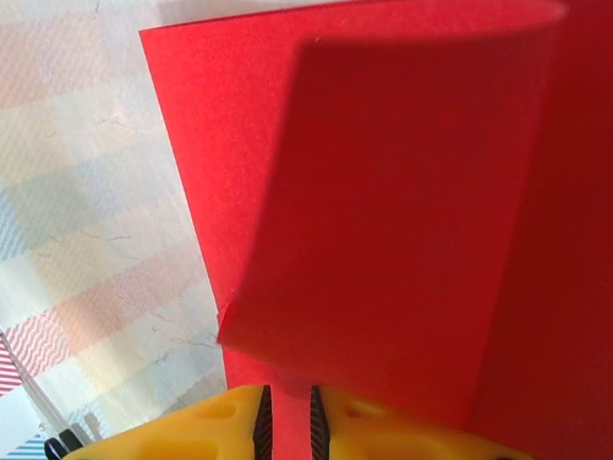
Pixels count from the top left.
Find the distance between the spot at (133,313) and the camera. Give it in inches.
about 6.3 inches

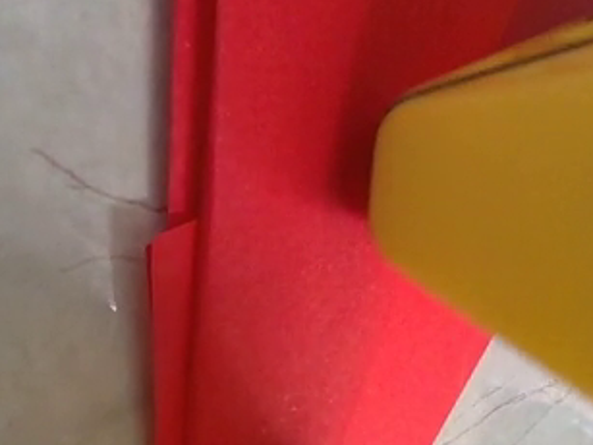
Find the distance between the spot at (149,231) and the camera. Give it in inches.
about 2.6 inches

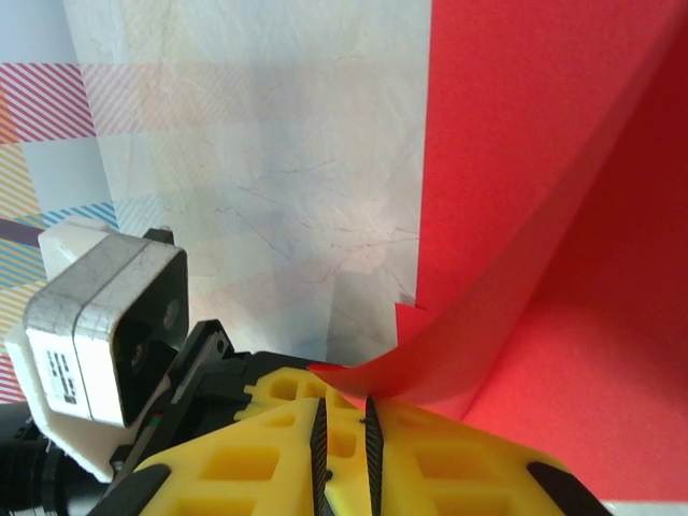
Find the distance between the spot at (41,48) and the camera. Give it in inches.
about 18.8 inches

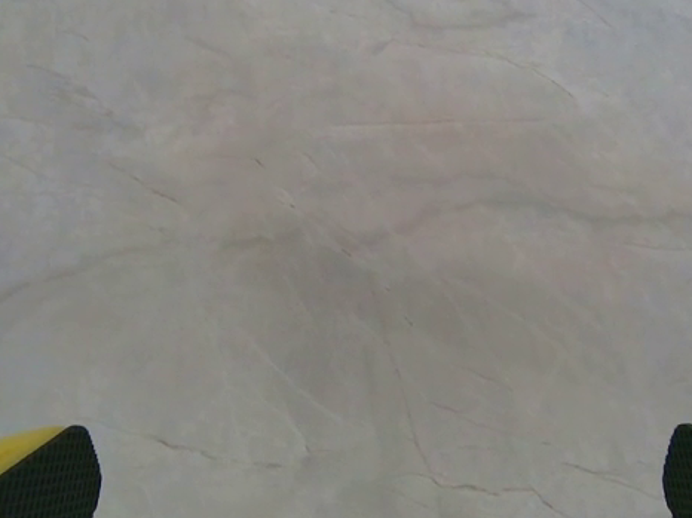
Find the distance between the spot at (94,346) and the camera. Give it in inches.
about 9.2 inches

